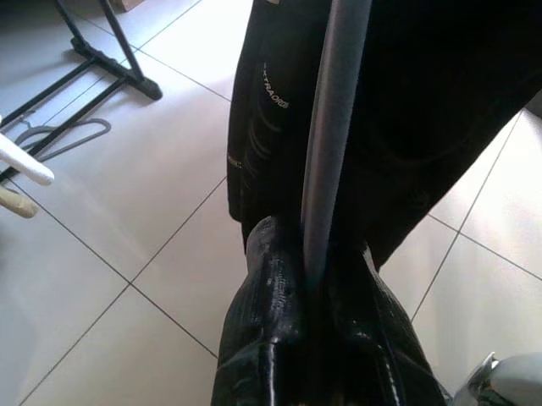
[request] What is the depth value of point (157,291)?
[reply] ~80.4 cm
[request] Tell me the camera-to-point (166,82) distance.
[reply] ~106.1 cm
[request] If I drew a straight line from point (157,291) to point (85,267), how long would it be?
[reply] ~18.7 cm
